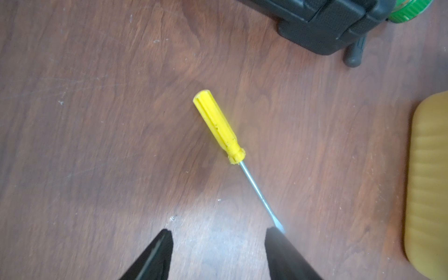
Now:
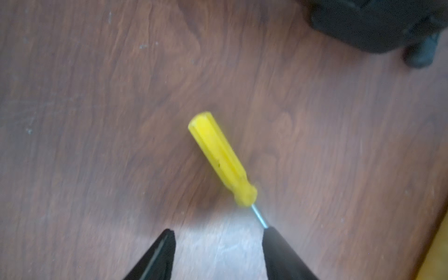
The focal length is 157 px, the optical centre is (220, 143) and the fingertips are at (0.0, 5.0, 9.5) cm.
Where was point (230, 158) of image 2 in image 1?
[225, 123]
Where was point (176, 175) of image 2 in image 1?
[181, 141]
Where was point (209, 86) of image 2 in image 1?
[207, 73]
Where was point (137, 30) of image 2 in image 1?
[152, 29]
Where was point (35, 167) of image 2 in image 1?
[64, 133]
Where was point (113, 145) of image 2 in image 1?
[131, 116]
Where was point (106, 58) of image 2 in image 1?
[127, 48]
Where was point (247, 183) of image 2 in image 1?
[238, 145]
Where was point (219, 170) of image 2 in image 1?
[216, 133]
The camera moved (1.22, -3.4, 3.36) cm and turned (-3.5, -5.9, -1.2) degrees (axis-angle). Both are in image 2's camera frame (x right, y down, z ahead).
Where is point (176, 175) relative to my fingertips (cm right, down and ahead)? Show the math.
Same point in image 1: (181, 141)
Lens distortion: small
Corrected for the turn = (181, 141) rotated by (3.5, 5.9, 1.2) degrees = (198, 131)
Disparity in y = 131 - 175 = -44 px
Pixels from centre = 131 - 143 = -12 px
Depth = (focal length · move down - pixels from centre · move ahead) / disparity = (157 · (-3.4) - (-12) · 3.36) / (-44) = (-533.8 - (-40.32)) / (-44) = -493.48 / (-44) = 11.2 cm
Right of the camera ≈ -3.2 cm
Down from the camera ≈ 2.1 cm
From the fingertips = (right, down, depth) - fingertips = (-3.2, 2.1, 11.2) - (0.0, 5.0, 9.5) = (-3.2, -2.9, 1.7) cm
Between the fingers? no
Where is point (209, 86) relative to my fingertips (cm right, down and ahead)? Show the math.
Same point in image 1: (207, 73)
Lens distortion: small, but non-square pixels can throw off triangulation
Depth ≈ 11.7 cm
Right of the camera ≈ -0.9 cm
Down from the camera ≈ -4.0 cm
From the fingertips = (right, down, depth) - fingertips = (-0.9, -4.0, 11.7) - (0.0, 5.0, 9.5) = (-0.9, -9.0, 2.2) cm
Between the fingers? no
